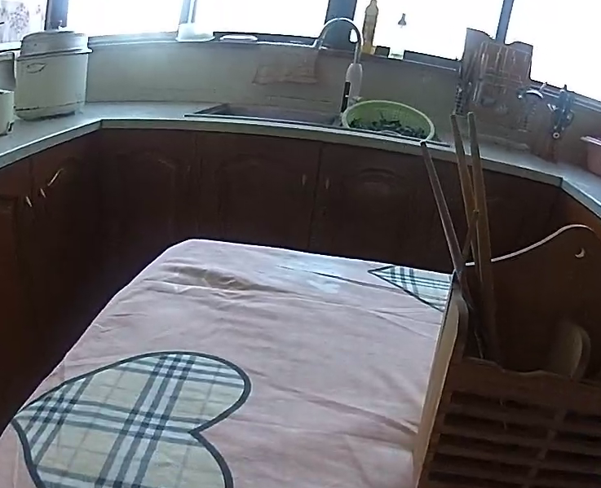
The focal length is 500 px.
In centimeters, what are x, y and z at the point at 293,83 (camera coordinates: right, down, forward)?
(-4.0, -59.7, 184.2)

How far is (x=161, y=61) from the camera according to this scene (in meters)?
1.916

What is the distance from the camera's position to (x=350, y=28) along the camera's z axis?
1757 mm

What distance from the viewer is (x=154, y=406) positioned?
379 mm

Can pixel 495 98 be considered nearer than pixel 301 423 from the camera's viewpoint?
No

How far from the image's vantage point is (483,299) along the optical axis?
0.295m

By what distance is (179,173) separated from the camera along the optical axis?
1511 mm

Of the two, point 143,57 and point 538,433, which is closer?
point 538,433

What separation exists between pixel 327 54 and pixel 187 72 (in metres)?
0.545

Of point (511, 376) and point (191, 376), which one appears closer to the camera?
point (511, 376)

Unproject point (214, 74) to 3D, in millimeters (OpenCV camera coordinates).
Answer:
(-343, -662, 1898)

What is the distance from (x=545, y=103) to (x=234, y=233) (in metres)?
1.278

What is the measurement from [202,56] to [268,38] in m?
0.257

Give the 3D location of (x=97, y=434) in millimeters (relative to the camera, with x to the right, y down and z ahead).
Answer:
(-155, 131, 341)

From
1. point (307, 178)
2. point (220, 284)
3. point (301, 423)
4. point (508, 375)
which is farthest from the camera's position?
point (307, 178)

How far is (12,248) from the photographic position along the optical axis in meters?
1.120

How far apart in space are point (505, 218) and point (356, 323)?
3.831ft

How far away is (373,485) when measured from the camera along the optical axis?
1.049 feet

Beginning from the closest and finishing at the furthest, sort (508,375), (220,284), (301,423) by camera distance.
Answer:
(508,375)
(301,423)
(220,284)

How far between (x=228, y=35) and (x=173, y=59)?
234 millimetres

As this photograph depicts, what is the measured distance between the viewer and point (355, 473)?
0.328 meters

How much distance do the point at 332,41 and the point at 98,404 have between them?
1678 mm

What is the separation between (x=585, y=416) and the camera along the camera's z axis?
0.261 meters
